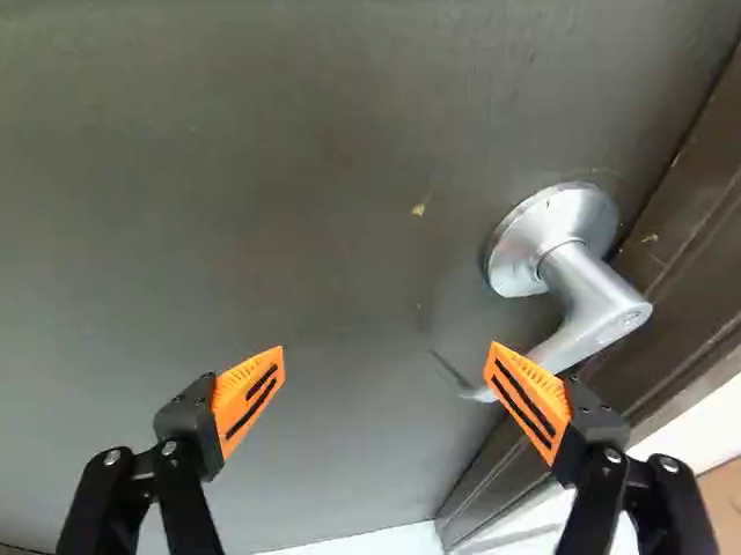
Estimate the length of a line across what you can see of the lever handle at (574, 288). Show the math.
Real size ≈ 9.2 cm
Edge pixels: (528, 197), (604, 347)
Size in the image = √((604 − 528)² + (347 − 197)²) = 168 px
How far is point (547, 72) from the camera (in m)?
0.122
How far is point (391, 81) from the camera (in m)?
0.117
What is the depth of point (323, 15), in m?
0.100
